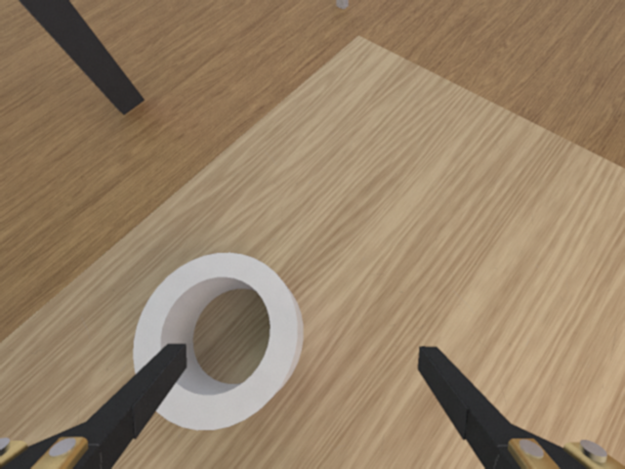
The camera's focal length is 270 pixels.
**Does the spot at pixel (76, 221) lie beyond 210 centimetres of the camera?
(A) No
(B) Yes**
(A)

**Find the depth of the spot at pixel (104, 175).
(A) 60 centimetres
(B) 118 centimetres
(C) 232 centimetres**
(B)

**Which one is farther, camera-wise: the spot at pixel (244, 311) or the spot at pixel (256, 374)?
(A) the spot at pixel (244, 311)
(B) the spot at pixel (256, 374)**
(A)

**distance from camera to the spot at pixel (471, 167)?
(A) 20 centimetres
(B) 39 centimetres
(C) 28 centimetres**
(C)

**How far is the spot at pixel (548, 80) from where the picture was taken?
(A) 355 centimetres
(B) 73 centimetres
(C) 210 centimetres
(D) 124 centimetres**
(D)

**what's the real distance the spot at pixel (471, 167) to the spot at pixel (256, 374)
(A) 4 centimetres
(B) 7 centimetres
(C) 14 centimetres
(D) 27 centimetres**
(D)

**What's the depth to the spot at pixel (121, 312)?
(A) 89 centimetres
(B) 47 centimetres
(C) 24 centimetres
(D) 172 centimetres**
(C)

**If you stretched a string from the spot at pixel (244, 311) straight to the spot at pixel (76, 221), how long would it be?
(A) 16 centimetres
(B) 64 centimetres
(C) 32 centimetres
(D) 125 centimetres**
(D)

